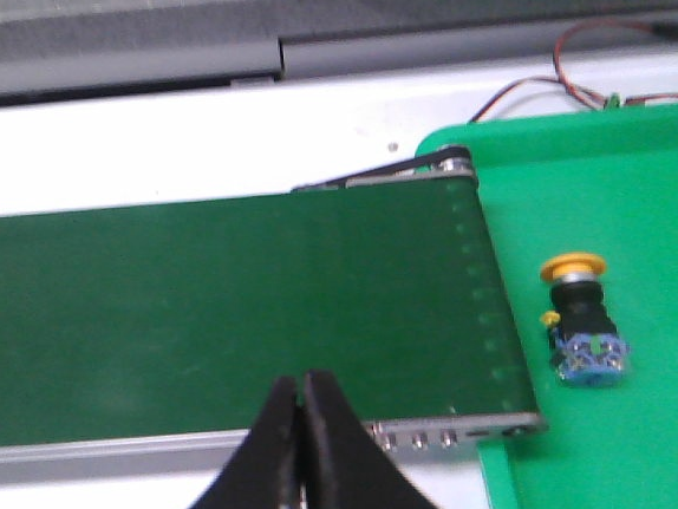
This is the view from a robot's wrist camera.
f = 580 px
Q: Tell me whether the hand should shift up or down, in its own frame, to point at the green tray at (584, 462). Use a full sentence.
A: In the end effector's frame, the vertical direction toward the green tray at (584, 462) is down.
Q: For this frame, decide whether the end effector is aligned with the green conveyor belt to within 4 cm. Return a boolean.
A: False
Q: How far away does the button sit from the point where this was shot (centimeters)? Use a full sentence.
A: Relative to the camera, the button sits at a depth of 30.6 cm.
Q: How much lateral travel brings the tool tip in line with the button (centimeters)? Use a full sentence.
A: Compared with the fingertips, the button sits off to the side by 14.7 cm right.
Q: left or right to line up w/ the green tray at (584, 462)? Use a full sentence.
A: With the gripper as reference, the green tray sits to the right.
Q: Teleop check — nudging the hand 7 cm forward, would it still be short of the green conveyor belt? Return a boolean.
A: True
